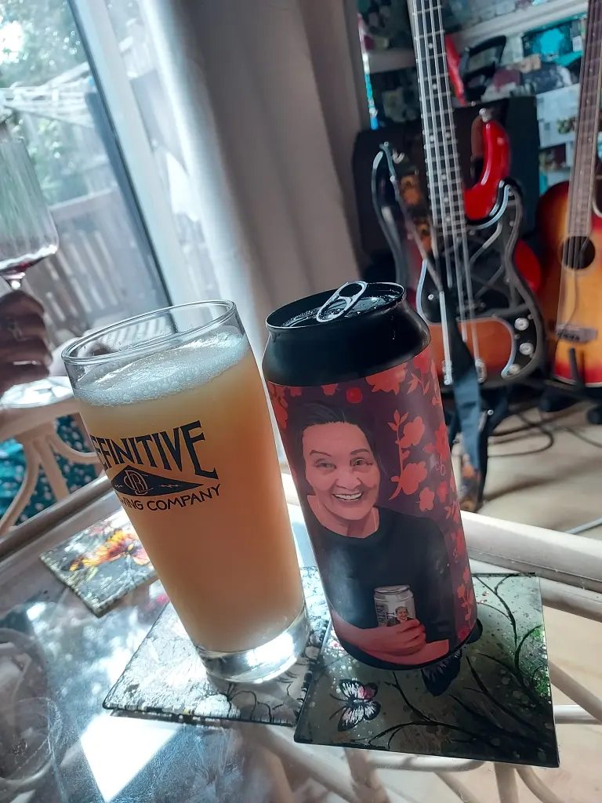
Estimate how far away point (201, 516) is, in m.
0.21
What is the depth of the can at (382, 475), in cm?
23.7
